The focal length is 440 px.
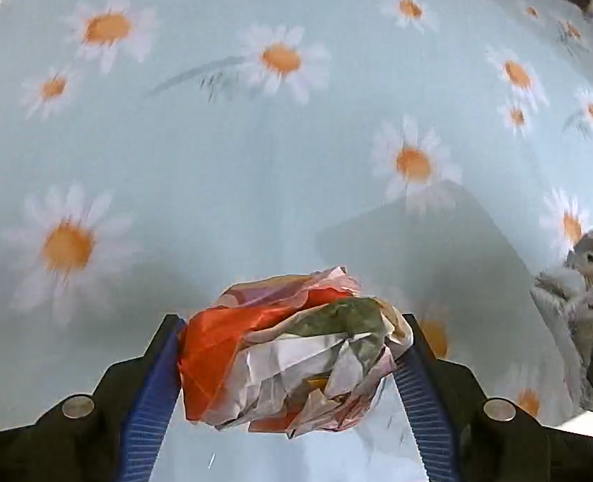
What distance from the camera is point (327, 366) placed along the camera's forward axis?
0.325 ft

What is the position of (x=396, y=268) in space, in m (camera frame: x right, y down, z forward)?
(0.050, 0.014, 0.214)

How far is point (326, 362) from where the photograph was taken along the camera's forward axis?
9.9 centimetres

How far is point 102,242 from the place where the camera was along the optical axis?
179 mm

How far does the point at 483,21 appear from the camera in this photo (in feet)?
1.058

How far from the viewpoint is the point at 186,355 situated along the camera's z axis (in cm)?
10.7

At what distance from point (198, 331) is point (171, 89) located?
153 mm

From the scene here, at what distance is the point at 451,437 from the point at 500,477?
0.58 inches

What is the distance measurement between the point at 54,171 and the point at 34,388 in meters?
0.100

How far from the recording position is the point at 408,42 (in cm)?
28.0

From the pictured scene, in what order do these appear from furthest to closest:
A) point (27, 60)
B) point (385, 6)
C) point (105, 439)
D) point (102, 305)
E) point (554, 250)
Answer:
1. point (385, 6)
2. point (554, 250)
3. point (27, 60)
4. point (102, 305)
5. point (105, 439)

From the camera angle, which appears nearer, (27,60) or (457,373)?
(457,373)

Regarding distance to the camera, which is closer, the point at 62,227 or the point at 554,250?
the point at 62,227

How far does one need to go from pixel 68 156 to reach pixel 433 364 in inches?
7.13

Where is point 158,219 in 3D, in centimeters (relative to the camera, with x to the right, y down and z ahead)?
(-6.2, -0.9, 19.0)

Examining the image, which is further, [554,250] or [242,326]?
[554,250]

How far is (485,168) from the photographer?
25.6 cm

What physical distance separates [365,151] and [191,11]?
0.452ft

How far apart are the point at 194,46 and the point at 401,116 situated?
0.424 ft

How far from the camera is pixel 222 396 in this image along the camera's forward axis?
100mm

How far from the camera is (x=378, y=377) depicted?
10.2 cm

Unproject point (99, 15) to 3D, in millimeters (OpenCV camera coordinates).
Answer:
(-119, -135, 219)

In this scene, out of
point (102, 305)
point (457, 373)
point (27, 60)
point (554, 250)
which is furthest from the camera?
point (554, 250)
